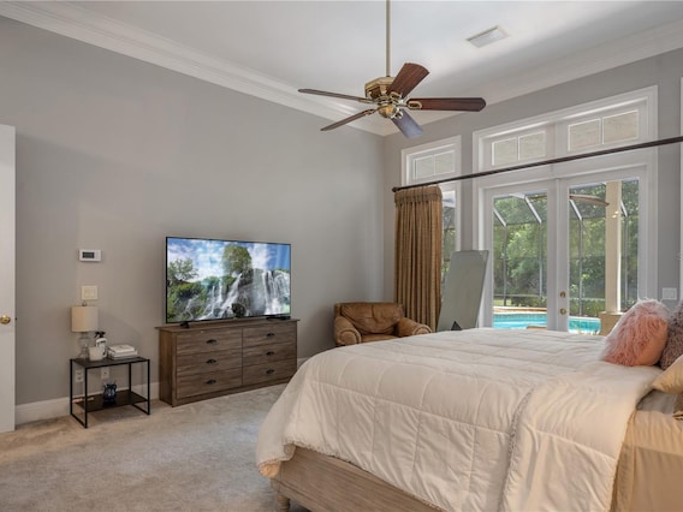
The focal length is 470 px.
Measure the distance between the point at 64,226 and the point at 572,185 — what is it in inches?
188

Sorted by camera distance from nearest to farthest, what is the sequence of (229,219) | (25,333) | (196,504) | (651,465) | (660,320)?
(651,465) → (660,320) → (196,504) → (25,333) → (229,219)

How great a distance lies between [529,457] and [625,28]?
4127 millimetres

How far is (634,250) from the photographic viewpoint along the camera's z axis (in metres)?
4.33

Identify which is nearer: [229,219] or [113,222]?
[113,222]

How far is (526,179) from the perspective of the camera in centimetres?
507

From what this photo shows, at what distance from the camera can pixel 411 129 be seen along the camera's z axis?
3378 mm

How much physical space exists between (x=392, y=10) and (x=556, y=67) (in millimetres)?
1984

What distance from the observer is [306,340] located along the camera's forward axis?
18.4 feet

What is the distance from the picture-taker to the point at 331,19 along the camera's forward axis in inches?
154

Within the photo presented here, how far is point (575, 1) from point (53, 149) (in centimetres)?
436

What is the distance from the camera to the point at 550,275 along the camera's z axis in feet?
16.0

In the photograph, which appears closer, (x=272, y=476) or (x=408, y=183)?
(x=272, y=476)

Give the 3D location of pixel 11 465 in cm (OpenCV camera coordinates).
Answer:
(-202, 128, 283)

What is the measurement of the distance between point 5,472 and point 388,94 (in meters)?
3.21

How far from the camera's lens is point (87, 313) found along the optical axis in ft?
12.4

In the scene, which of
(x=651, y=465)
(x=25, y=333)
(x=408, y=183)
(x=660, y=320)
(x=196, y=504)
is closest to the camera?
(x=651, y=465)

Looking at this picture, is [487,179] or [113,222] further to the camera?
[487,179]

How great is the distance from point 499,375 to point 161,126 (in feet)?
12.8

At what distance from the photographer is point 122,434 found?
11.1 feet

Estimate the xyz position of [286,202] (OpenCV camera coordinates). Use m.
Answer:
(-0.64, -0.62, 5.44)

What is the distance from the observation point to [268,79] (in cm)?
511

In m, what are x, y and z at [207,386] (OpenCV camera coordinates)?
(-1.25, 1.21, 4.31)
